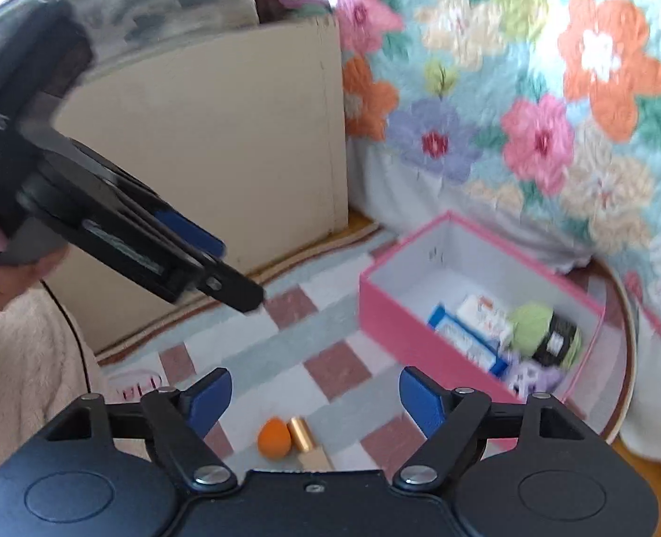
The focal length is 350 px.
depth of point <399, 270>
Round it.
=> 0.49 m or so.
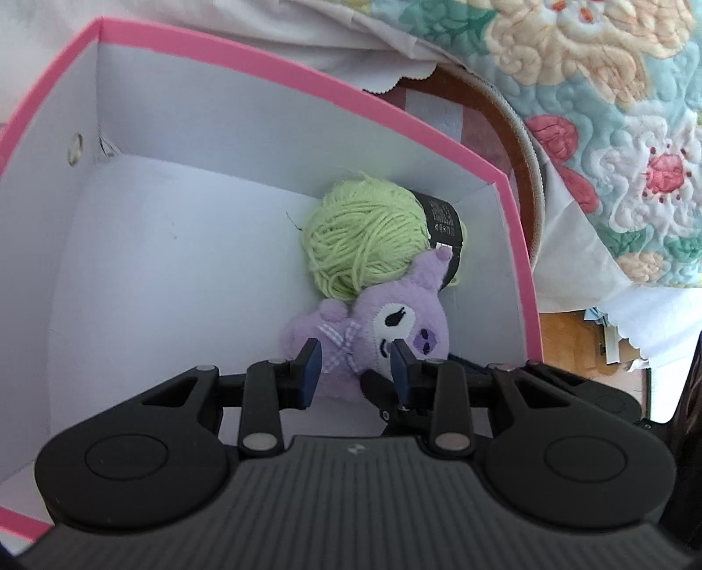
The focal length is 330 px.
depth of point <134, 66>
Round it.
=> 0.11 m or so.
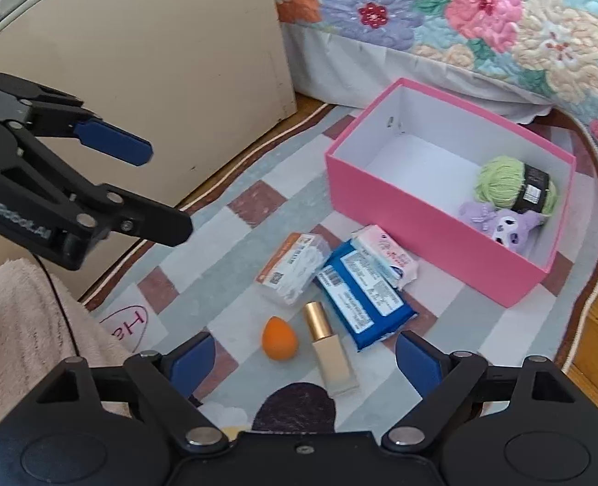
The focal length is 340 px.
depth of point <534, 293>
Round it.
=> 0.37 m or so.
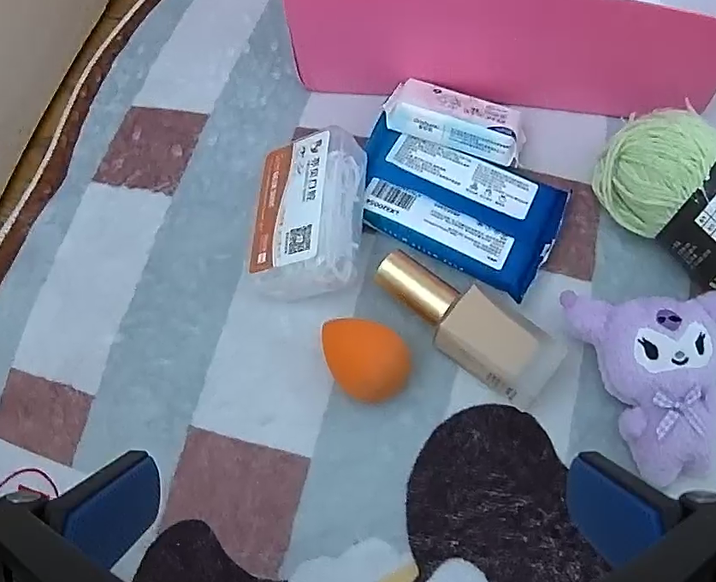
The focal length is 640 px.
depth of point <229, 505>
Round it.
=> 0.30 m or so.
